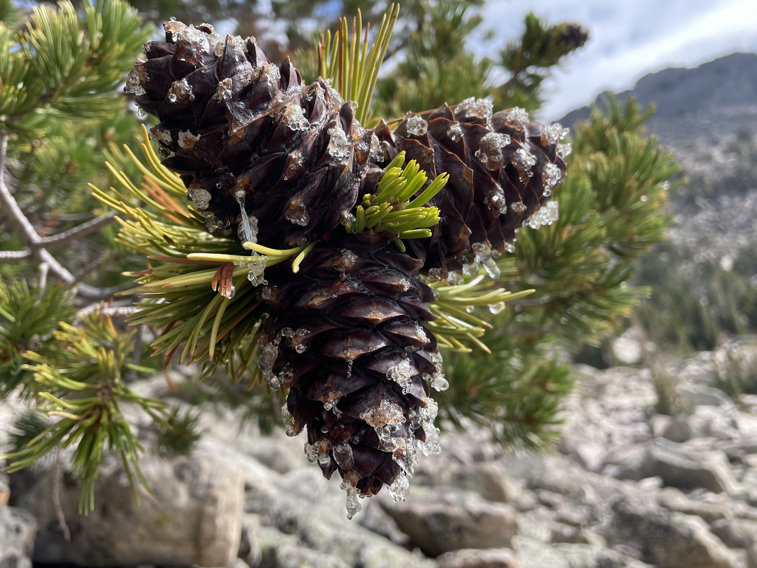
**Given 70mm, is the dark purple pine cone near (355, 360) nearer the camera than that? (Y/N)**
N.

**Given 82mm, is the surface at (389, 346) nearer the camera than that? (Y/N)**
N.

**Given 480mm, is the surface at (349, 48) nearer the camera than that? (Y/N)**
Y.

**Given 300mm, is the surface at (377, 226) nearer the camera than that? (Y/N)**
Y.

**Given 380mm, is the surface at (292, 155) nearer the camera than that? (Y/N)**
Y.

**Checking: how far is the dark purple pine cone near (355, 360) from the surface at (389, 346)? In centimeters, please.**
1.1cm.

